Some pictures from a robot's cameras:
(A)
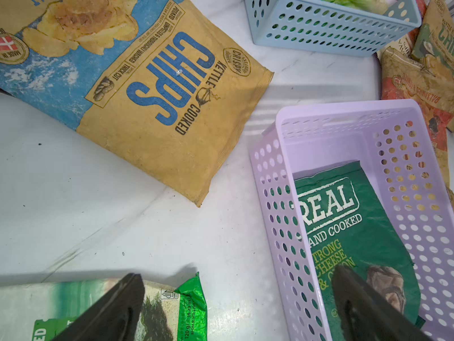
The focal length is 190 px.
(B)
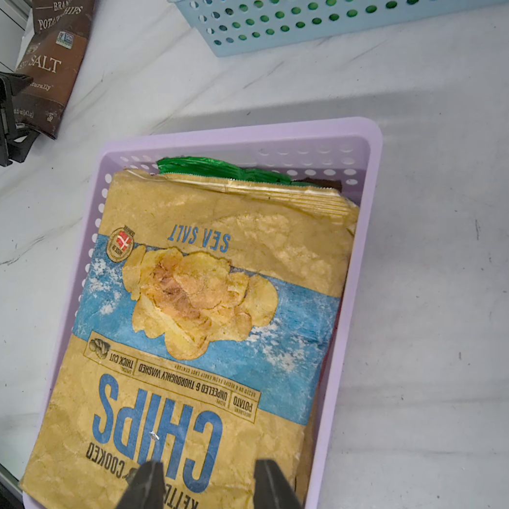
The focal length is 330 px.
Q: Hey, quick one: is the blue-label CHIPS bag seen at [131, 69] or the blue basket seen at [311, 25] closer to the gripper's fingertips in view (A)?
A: the blue-label CHIPS bag
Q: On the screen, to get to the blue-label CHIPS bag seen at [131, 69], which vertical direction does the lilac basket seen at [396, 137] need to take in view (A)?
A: up
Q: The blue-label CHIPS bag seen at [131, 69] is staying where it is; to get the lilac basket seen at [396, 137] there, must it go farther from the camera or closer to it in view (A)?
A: closer
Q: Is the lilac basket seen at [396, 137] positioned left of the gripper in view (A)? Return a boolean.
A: false
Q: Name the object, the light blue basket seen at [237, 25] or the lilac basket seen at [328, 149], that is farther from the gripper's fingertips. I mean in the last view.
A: the light blue basket
